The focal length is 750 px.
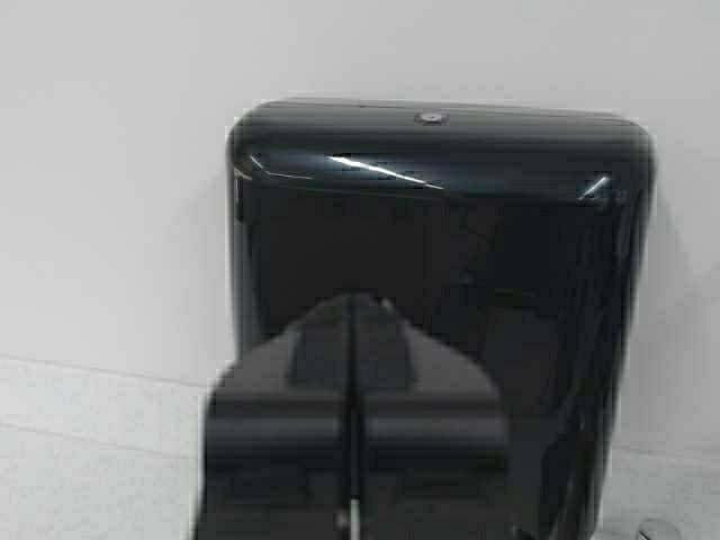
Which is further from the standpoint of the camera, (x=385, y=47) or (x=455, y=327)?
(x=385, y=47)

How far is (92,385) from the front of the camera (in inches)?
33.36

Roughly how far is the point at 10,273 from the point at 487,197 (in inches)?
22.79

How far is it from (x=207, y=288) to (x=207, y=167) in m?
0.127

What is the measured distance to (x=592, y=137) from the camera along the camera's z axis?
1.620 feet

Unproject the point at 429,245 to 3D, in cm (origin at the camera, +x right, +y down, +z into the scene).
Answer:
(4.5, -3.1, 50.4)

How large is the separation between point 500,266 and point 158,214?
39.2 cm

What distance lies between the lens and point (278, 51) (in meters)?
0.655

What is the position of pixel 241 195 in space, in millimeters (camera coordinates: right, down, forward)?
(-87, -69, 533)

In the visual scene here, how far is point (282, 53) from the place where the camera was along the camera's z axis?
2.148 ft

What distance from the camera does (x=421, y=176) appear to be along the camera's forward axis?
1.623 ft

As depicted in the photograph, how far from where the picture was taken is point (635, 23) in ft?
1.903

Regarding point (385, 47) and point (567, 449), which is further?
point (385, 47)

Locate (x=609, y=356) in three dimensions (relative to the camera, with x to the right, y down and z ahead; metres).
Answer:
(0.174, 0.046, 0.524)

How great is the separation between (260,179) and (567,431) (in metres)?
0.284

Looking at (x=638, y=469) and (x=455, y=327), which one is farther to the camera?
(x=638, y=469)

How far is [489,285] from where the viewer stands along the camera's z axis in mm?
503

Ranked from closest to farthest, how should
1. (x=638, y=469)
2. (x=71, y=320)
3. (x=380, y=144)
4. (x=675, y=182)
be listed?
(x=380, y=144) → (x=675, y=182) → (x=638, y=469) → (x=71, y=320)

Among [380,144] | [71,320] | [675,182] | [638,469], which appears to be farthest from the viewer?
[71,320]

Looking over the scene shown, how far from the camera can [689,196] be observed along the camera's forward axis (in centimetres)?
61.7

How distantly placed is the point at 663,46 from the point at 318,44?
0.921 ft

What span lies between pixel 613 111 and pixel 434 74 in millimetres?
150

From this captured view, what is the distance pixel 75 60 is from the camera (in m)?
0.705
